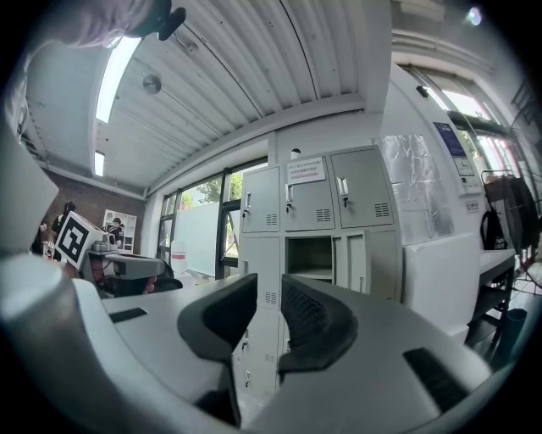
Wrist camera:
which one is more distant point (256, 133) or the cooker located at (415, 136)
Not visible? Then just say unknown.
unknown
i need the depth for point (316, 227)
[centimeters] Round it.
63 cm.
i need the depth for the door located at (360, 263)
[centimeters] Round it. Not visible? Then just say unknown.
37 cm.
